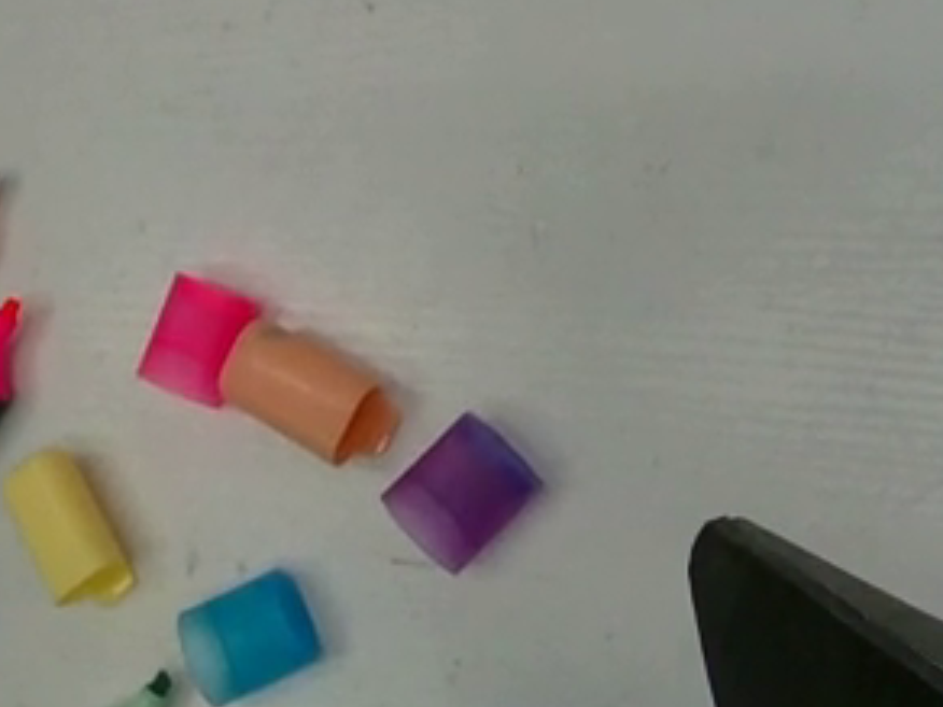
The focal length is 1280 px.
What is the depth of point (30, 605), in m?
0.37
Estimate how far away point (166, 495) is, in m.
0.35
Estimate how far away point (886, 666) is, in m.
0.10
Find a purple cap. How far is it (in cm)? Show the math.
Pixel: (466, 485)
Edges: (414, 540), (508, 447)
Span in the image = √((508 − 414)² + (540 − 447)²) = 132 px
Real span ≈ 3.1 cm
Depth = focal length × real span / span in the image = 1280 × 3.1 / 132 = 30.1 cm
